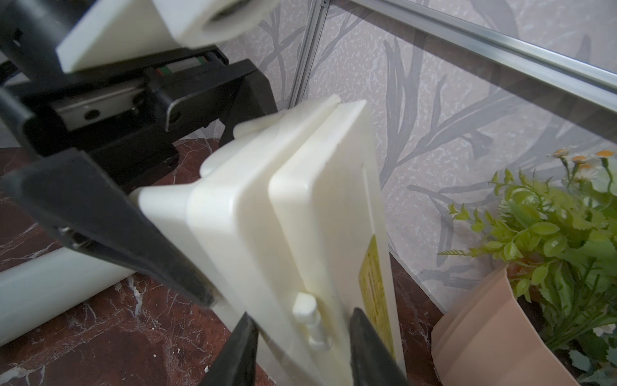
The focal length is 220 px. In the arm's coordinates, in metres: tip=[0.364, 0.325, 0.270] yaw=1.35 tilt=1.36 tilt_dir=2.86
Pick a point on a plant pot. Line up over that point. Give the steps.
Plant pot: at (489, 349)
Where the gripper would land: (303, 318)
Offset right in the picture ≈ 0.283 m
Offset up in the picture ≈ 0.054 m (as if seen from straight overhead; perspective puts the point's pixel below the landing spot)
Picture right, in the arm's axes = (cos(yaw), sin(yaw)) = (cos(1.35), sin(1.35)) = (0.219, 0.976)
Picture up, in the arm's axes = (-sin(yaw), cos(yaw)) = (-0.976, 0.219)
Move = offset right × picture right + offset up × picture up = 0.283 × (0.219, 0.976) + 0.054 × (-0.976, 0.219) = (0.009, 0.288) m
New position = tip + move = (0.364, 0.325) + (0.009, 0.288) = (0.373, 0.613) m
Length of the move = √(0.009² + 0.288²) = 0.288 m
Lined up before moving (within 0.02 m)? 0.288 ≥ 0.02, so no
